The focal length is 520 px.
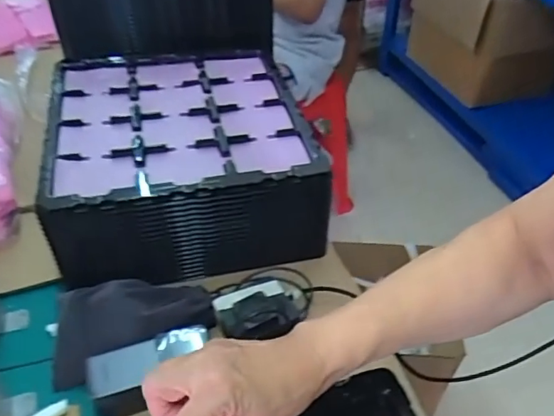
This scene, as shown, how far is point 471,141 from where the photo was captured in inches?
76.29

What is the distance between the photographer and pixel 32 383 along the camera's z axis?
22.08 inches

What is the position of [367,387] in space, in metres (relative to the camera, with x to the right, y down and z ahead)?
(0.078, 0.155, 0.441)

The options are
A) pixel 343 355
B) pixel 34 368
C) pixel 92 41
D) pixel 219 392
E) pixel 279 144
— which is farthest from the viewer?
pixel 92 41

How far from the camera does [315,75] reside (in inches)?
59.36

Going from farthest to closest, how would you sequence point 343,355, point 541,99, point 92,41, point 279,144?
point 541,99 → point 92,41 → point 279,144 → point 343,355

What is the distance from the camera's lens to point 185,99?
2.494 ft

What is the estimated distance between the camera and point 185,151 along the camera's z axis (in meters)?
0.665

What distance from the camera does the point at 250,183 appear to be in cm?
60.4

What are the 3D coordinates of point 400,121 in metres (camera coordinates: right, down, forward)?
(0.474, -0.326, 2.078)

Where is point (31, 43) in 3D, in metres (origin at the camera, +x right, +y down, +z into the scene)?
(-0.537, -0.354, 1.180)

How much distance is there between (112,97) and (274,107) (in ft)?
0.758

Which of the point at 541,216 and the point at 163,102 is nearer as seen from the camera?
the point at 541,216

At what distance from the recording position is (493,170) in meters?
1.845

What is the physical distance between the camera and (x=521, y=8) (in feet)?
5.648

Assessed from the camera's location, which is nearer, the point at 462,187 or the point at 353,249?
the point at 353,249

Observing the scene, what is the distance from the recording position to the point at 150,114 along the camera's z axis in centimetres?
72.6

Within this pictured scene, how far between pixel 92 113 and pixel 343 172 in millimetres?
1333

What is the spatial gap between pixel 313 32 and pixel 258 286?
1.013m

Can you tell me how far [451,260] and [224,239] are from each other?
0.317 meters

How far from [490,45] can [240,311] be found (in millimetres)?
1635

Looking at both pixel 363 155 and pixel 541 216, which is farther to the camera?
pixel 363 155
